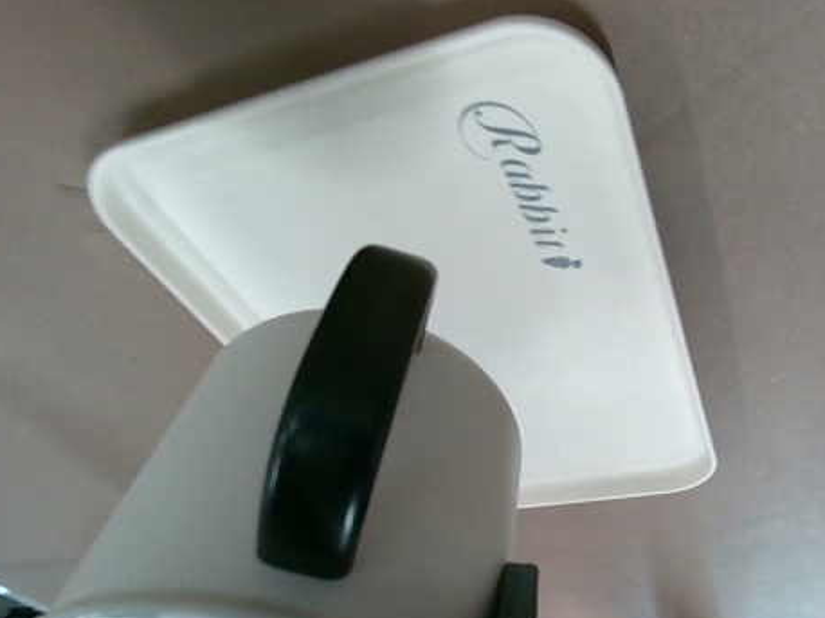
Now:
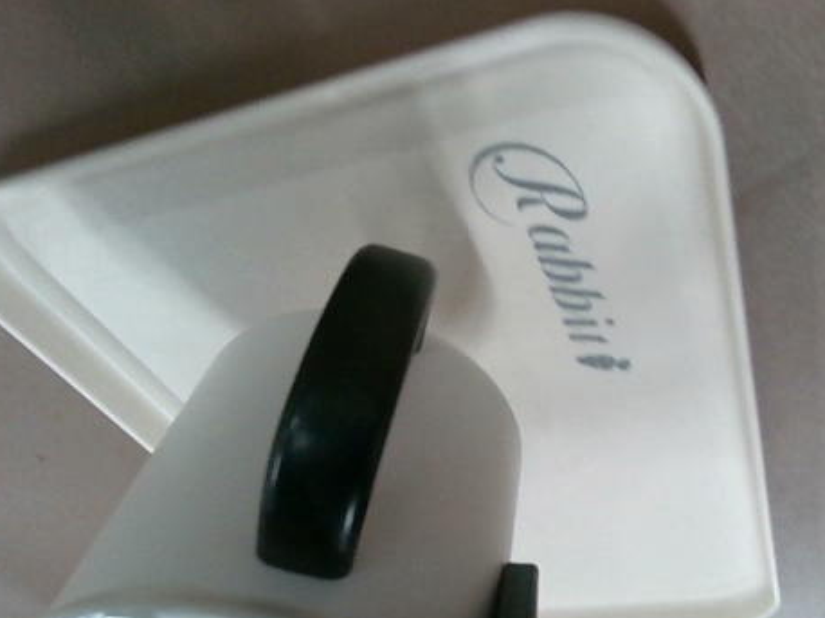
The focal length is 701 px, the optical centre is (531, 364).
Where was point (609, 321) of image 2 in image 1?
[563, 230]
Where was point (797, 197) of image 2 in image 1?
[686, 134]
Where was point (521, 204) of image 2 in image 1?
[495, 144]
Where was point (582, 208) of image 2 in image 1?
[537, 145]
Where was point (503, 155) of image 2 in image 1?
[480, 110]
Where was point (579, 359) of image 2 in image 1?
[543, 261]
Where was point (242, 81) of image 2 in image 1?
[300, 64]
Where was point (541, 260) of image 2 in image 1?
[511, 185]
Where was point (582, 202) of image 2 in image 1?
[537, 141]
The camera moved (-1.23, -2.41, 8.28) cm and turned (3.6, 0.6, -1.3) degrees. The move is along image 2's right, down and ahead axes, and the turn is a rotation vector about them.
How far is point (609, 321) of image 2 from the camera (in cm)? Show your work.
Match in image 1: (563, 230)
Lens distortion: small
Corrected for the turn = (563, 230) rotated by (-3.6, -0.6, 1.3) degrees = (558, 276)
Disparity in x = 558 - 609 = -51 px
Pixels from centre = 558 - 531 = 27 px
Depth = (focal length · move right - pixels from centre · move ahead) / disparity = (701 · (-1.23) - 27 · 8.28) / (-51) = (-862.23 - 223.56) / (-51) = -1085.79 / (-51) = 21.3 cm
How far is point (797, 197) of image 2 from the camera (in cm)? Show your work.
Match in image 1: (686, 134)
Lens distortion: small
Corrected for the turn = (686, 134) rotated by (-3.6, -0.6, 1.3) degrees = (680, 186)
Disparity in x = 680 - 797 = -117 px
Pixels from centre = 680 - 531 = 149 px
Depth = (focal length · move right - pixels from centre · move ahead) / disparity = (701 · (-1.23) - 149 · 8.28) / (-117) = (-862.23 - 1233.72) / (-117) = -2095.95 / (-117) = 17.9 cm
